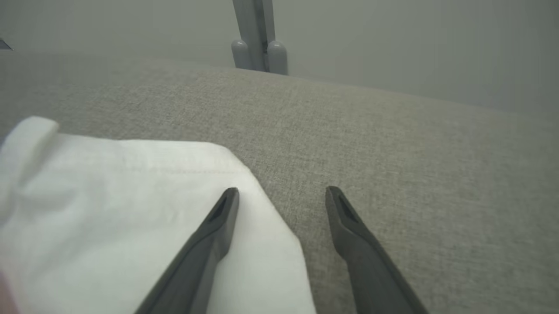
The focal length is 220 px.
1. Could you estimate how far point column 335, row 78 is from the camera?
Approx. 43.9 centimeters
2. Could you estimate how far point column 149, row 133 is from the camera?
Approx. 15.2 centimeters
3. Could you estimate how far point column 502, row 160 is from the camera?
Approx. 11.7 centimeters
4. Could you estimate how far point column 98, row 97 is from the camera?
Approx. 19.0 centimeters
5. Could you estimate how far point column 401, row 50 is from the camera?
Approx. 35.2 centimeters
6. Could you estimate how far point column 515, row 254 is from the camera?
Approx. 8.8 centimeters
